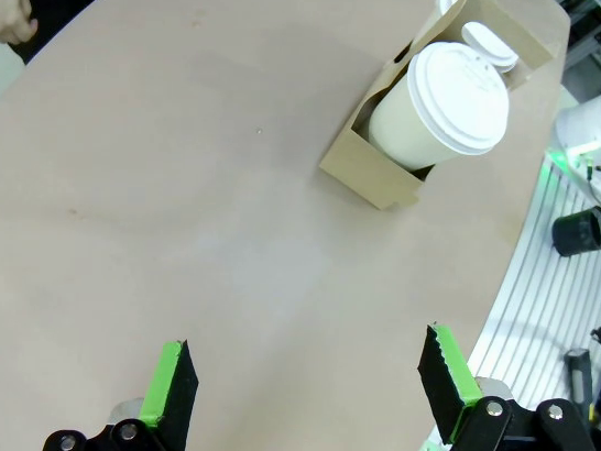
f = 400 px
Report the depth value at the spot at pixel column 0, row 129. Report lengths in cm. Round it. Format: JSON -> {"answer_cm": 34}
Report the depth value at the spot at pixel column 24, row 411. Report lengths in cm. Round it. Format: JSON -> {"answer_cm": 29}
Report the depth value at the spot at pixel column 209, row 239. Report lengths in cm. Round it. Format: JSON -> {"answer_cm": 37}
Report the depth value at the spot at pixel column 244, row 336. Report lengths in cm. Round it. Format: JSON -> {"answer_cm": 36}
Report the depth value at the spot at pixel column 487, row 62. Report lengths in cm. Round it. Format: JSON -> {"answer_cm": 28}
